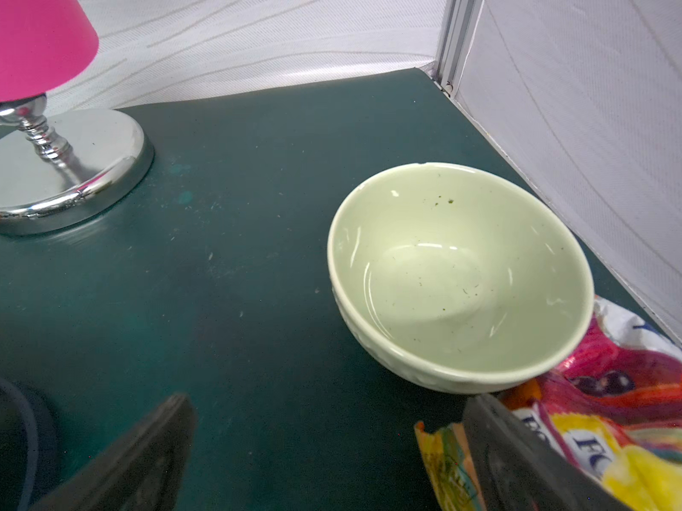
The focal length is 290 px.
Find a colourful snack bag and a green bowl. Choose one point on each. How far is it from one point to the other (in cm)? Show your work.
Colourful snack bag: at (635, 419), depth ≈ 9.7 cm
Green bowl: at (458, 275), depth ≈ 18.2 cm
Offset in the image plane ≈ 4.4 cm
Depth offset = 18.2 − 9.7 = 8.5 cm
Distance = √(offset in the image plane² + depth offset²) = √(4.4² + 8.5²) = 9.6 cm
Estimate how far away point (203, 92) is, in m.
0.38
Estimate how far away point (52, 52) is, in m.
0.14
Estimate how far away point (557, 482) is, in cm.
6.0
